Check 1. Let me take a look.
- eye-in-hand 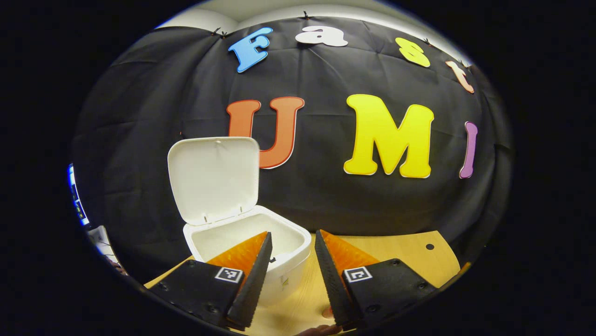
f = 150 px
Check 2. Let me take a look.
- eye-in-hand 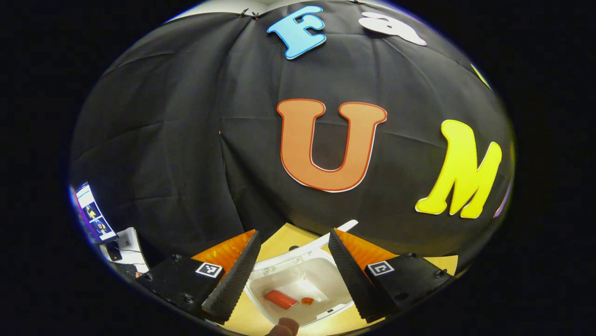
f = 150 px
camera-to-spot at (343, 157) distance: 377 millimeters.
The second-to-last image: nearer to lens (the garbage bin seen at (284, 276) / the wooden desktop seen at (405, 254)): The garbage bin.
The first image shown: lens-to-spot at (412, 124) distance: 360 millimeters.
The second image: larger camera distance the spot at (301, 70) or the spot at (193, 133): The spot at (193, 133).
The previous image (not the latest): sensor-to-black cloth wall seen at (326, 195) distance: 489 millimeters.
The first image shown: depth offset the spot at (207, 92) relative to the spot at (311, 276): 158 millimeters.
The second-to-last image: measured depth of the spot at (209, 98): 511 millimeters.
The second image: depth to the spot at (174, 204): 474 millimeters.
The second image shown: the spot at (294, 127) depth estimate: 414 millimeters.
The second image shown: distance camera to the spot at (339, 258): 105 millimeters.
